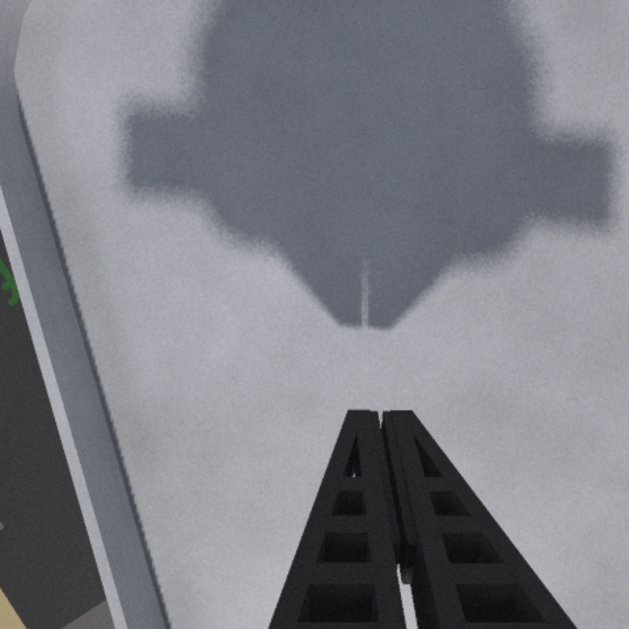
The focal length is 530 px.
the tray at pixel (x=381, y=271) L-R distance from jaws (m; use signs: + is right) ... 0.004
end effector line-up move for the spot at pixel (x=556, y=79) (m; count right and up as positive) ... (0.047, 0.061)
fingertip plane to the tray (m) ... 0.040
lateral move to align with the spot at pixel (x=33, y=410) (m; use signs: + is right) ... -0.087
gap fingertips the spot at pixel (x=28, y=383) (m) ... 0.097
